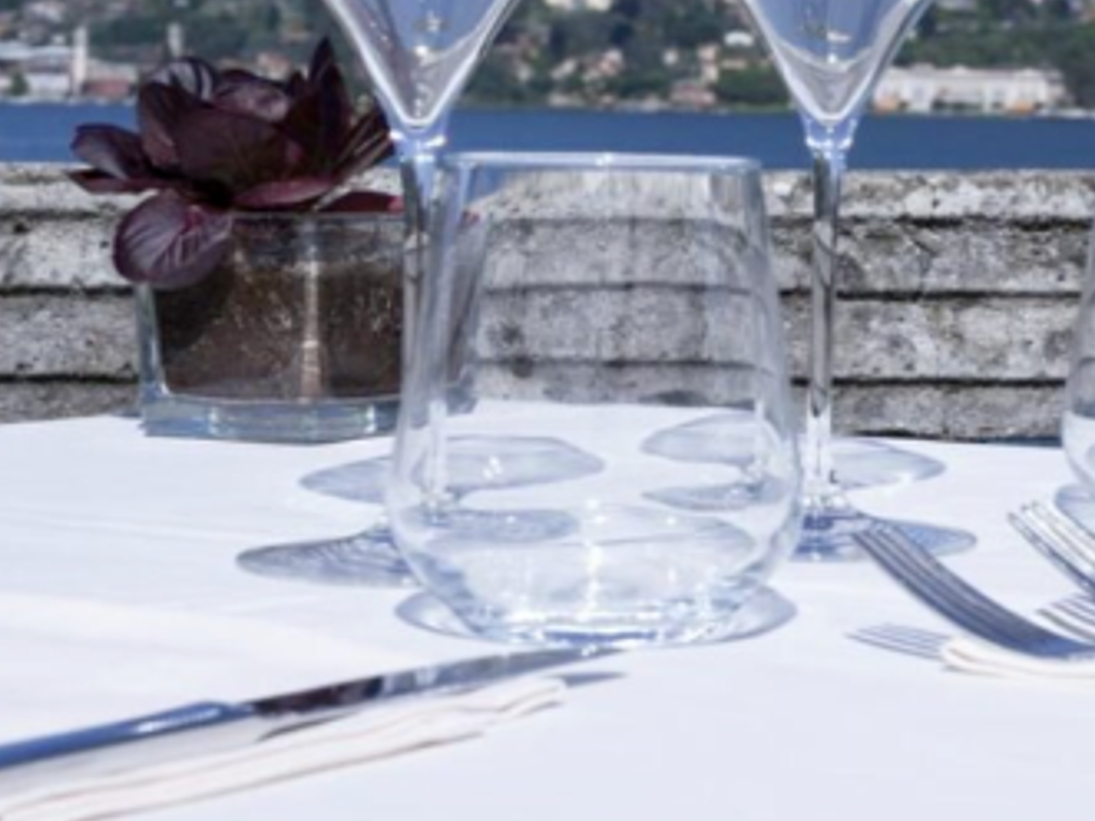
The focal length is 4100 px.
How far is the water glass at column 603, row 385 located from the knife at column 120, row 746? Roughly is fine. Reply in plain English.
0.13 m

Which one is closer to the lens, the point at column 788, row 4 or the knife at column 120, row 746, in this image? Reply in plain English.
That would be the knife at column 120, row 746.

The small glass pot is how far from the camera? Roughly is fine. Reply in plain English.
It's roughly 1.19 m from the lens.

Find the depth of the water glass at column 603, row 385. Roughly is fine. Reply in plain English.
Depth: 0.77 m.

What is the distance between the camera and the point at column 537, row 187? Roughly is fine. Reply in plain English.
The point at column 537, row 187 sits about 0.78 m away.

